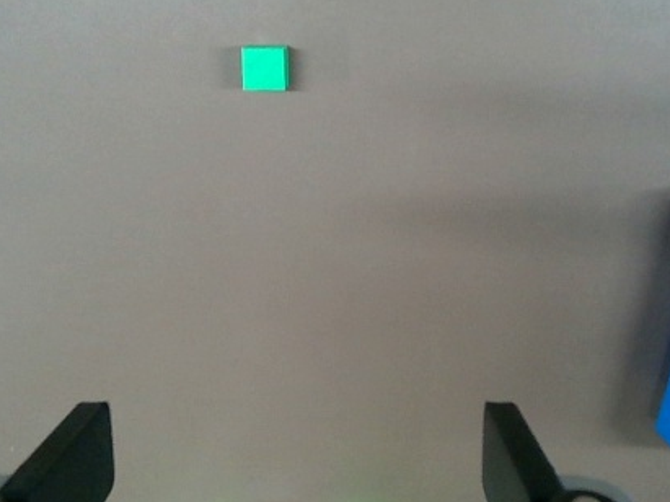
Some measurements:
<question>Grasp planning: width of the green cube near (263, 64)?</question>
<answer>Looks like 38 millimetres.</answer>
<question>What's the depth of the green cube near (263, 64) in this frame?</question>
<answer>I'd estimate 510 millimetres.</answer>
